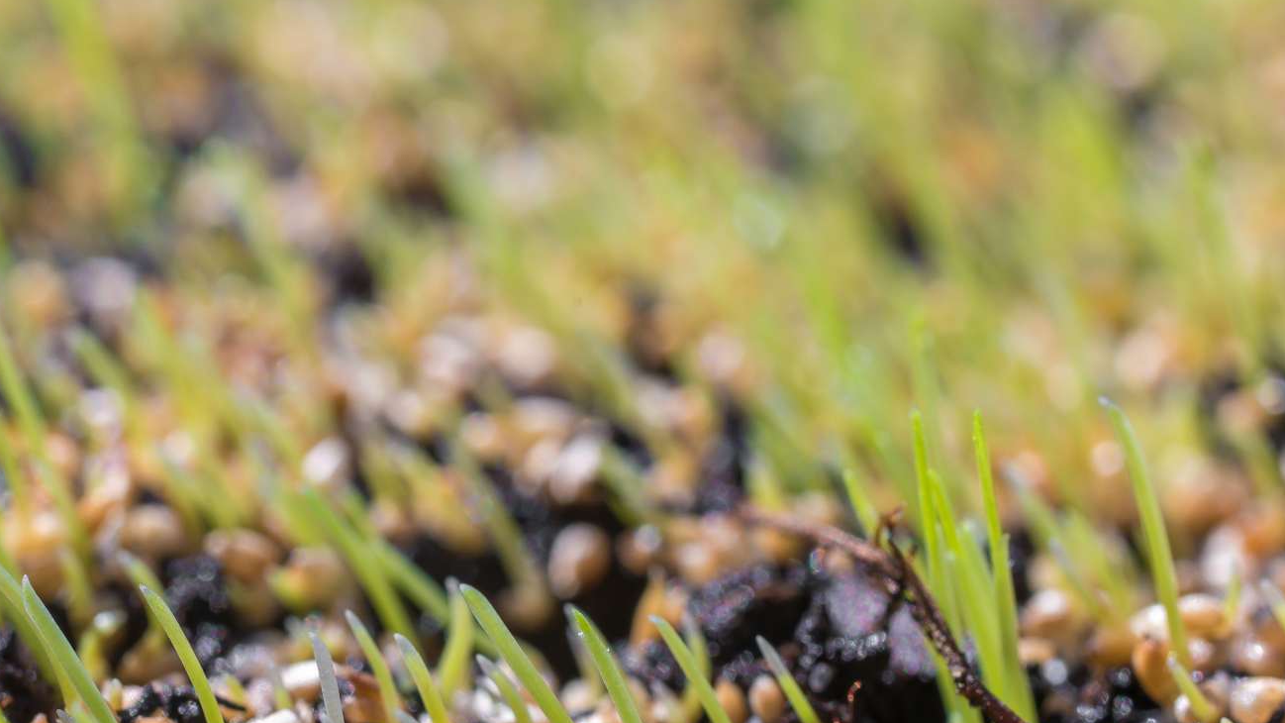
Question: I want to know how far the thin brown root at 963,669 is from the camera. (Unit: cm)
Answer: 8.2cm.

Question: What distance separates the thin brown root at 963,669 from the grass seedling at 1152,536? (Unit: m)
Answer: 0.008m.

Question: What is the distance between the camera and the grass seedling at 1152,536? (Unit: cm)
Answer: 8.2cm.

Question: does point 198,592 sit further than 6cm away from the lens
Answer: Yep.

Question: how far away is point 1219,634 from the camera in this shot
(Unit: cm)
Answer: 9.0cm.

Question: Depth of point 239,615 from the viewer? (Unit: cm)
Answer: 9.5cm.

